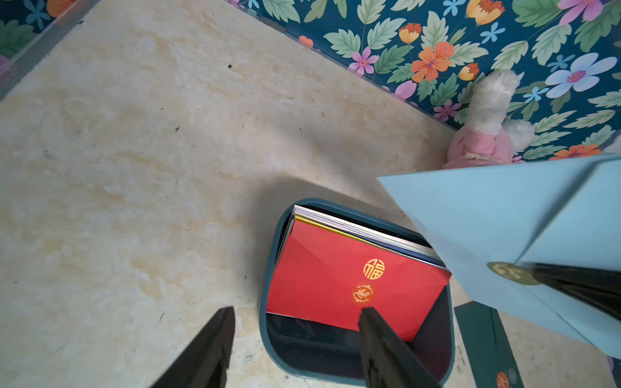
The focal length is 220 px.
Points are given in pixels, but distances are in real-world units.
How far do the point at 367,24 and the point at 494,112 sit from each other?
0.911ft

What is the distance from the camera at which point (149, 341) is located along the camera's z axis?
213 millimetres

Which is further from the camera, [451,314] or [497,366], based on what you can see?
[497,366]

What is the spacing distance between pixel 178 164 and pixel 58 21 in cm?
24.2

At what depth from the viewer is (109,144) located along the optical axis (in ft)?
0.846

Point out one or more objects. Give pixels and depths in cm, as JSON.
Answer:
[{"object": "light blue envelope", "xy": [487, 218], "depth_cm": 12.1}]

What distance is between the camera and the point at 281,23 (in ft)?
1.393

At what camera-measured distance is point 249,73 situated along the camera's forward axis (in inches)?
14.67

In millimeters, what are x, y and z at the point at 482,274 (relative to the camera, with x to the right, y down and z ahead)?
(148, 61, 176)

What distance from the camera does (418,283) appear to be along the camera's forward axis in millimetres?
271

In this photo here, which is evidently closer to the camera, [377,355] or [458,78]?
[377,355]

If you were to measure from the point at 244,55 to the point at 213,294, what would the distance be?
36.3 cm

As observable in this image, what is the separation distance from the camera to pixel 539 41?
0.388 m

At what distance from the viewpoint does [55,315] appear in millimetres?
196

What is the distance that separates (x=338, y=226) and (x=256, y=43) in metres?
0.365

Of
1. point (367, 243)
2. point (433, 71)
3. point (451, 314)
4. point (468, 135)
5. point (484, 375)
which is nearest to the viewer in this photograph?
point (367, 243)

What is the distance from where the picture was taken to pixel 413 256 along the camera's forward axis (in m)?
0.262

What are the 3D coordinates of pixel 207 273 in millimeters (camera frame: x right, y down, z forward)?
(-107, 84, 250)
